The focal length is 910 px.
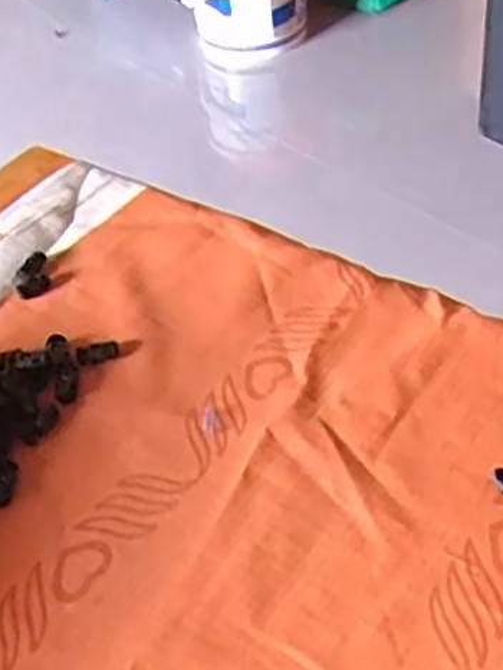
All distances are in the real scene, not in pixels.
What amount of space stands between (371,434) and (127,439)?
0.146m

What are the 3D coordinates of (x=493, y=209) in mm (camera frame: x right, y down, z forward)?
(389, -202, 1437)

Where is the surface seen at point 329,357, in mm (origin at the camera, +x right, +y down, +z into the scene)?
(49, 14, 573)

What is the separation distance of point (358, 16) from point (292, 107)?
24.9 centimetres

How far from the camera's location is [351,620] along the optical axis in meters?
0.456

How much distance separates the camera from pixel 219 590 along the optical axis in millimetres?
474

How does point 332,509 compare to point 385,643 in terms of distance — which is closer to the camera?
point 385,643

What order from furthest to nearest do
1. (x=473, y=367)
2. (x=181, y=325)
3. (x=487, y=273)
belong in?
(x=487, y=273) → (x=181, y=325) → (x=473, y=367)

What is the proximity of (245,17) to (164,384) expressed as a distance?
1.301 m

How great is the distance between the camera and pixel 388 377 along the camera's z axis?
21.86 inches

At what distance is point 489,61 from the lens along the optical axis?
143.4cm

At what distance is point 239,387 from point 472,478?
152 mm

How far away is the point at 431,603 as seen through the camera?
0.457 metres

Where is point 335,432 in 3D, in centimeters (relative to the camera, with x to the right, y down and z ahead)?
(4.9, 5.6, 53.3)

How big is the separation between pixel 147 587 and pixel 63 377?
0.516 feet

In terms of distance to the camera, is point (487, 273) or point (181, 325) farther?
point (487, 273)

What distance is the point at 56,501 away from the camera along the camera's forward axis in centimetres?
52.6

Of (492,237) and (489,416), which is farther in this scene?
(492,237)

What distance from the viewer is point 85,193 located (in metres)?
0.718

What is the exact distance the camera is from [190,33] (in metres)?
1.934

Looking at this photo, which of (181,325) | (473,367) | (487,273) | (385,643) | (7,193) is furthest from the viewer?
(487,273)

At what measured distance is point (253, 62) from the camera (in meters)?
1.797

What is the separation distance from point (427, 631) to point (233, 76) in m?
1.525
